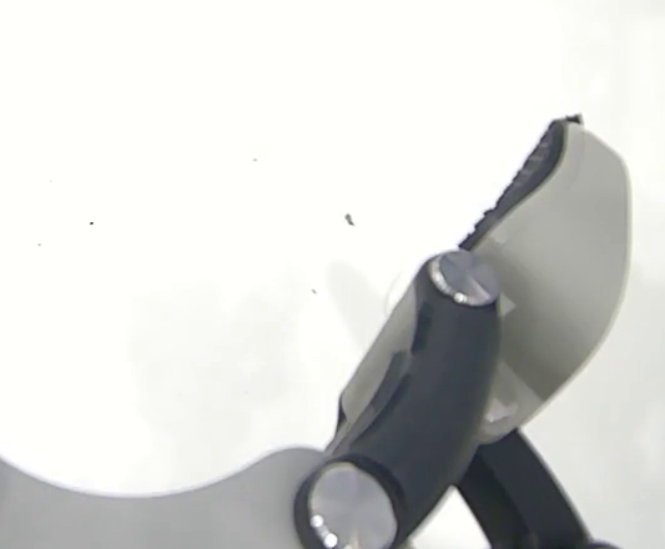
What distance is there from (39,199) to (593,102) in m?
0.341

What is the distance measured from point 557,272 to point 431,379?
24mm

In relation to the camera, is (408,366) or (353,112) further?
(353,112)

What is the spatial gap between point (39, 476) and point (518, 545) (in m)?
0.387

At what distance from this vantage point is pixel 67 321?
0.390 metres

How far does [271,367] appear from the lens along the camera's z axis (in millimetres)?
348

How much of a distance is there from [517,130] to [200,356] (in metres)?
0.209

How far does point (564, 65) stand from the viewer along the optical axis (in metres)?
0.298

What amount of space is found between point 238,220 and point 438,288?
276 millimetres

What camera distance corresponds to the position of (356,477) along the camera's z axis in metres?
0.069

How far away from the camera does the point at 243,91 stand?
347 millimetres

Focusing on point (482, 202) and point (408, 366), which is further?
point (482, 202)

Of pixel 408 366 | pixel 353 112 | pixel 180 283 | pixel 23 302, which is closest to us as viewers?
pixel 408 366

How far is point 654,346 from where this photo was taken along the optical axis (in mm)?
296

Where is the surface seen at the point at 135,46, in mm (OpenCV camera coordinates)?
(-129, -148, 368)

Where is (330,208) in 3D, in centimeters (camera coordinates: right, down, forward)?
(-0.2, -3.4, 33.5)

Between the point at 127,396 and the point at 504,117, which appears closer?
the point at 504,117

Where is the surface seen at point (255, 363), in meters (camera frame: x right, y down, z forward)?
(-0.044, 0.049, 0.352)

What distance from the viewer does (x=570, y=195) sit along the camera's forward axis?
0.295ft

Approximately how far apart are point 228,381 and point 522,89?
0.217m

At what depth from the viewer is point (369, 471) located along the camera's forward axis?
0.236 feet

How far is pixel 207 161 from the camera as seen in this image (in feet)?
1.165

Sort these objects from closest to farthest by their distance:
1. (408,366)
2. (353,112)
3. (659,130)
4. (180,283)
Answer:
(408,366), (659,130), (353,112), (180,283)
